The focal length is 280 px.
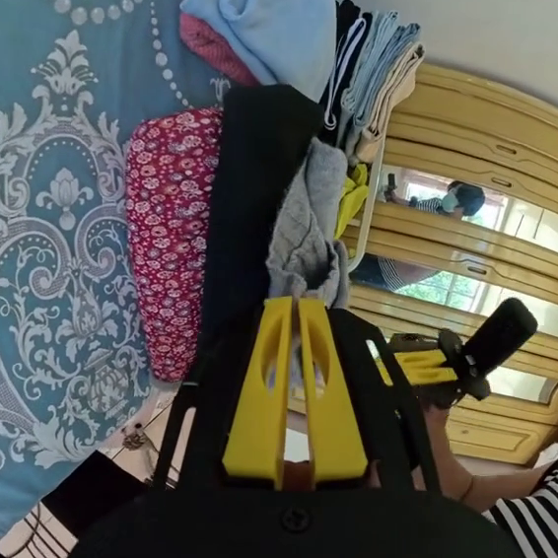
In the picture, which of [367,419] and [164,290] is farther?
[164,290]

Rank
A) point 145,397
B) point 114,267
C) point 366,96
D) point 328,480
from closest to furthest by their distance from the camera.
point 328,480 → point 114,267 → point 145,397 → point 366,96

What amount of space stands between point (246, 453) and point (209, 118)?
30.6 centimetres

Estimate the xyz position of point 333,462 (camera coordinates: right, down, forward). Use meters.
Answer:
(0.013, 0.045, 0.057)

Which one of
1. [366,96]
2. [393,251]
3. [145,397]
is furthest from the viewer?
[393,251]

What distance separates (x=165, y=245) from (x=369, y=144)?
0.603 meters

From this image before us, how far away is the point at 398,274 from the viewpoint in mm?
1346

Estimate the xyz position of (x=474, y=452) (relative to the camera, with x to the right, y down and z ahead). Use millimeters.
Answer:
(1320, 1139, 1331)

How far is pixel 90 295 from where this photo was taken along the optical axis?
31.3 cm

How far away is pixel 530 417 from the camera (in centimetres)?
114.1

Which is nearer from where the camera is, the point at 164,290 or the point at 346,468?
the point at 346,468

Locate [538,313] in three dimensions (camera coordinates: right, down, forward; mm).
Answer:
(1395, 146, 1073)

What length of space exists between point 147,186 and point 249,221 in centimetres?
12.4

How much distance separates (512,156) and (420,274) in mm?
738

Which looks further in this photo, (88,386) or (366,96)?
(366,96)

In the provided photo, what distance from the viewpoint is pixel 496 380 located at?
1.255m

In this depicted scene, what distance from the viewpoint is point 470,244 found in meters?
1.134

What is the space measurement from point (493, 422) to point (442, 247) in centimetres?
118.0

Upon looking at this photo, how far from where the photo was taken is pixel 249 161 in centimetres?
26.7

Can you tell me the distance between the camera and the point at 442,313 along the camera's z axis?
1281 millimetres

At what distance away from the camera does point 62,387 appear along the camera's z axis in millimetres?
279

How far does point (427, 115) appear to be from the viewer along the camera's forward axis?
3.198ft

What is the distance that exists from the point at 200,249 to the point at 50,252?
0.182 m
